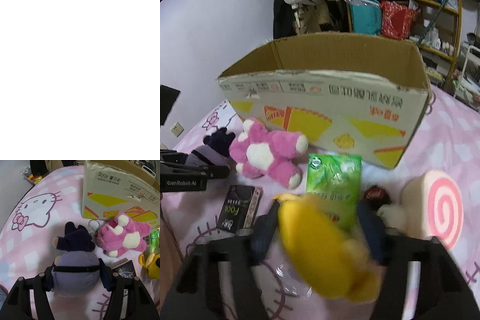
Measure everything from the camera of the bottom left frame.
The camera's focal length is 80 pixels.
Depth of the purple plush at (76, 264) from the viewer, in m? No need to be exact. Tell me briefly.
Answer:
The purple plush at (76, 264) sits 0.08 m from the camera.
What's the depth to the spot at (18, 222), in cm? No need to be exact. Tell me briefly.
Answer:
The spot at (18, 222) is at a depth of 16 cm.
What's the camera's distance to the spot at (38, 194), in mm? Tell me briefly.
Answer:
The camera sees the spot at (38, 194) at a depth of 188 mm.
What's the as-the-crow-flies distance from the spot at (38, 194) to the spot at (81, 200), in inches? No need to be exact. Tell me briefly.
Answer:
The distance of the spot at (38, 194) from the spot at (81, 200) is about 6 in.
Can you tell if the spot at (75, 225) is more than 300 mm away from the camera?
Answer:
No.
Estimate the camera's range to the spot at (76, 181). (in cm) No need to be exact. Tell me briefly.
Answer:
Relative to the camera, the spot at (76, 181) sits at a depth of 19 cm.
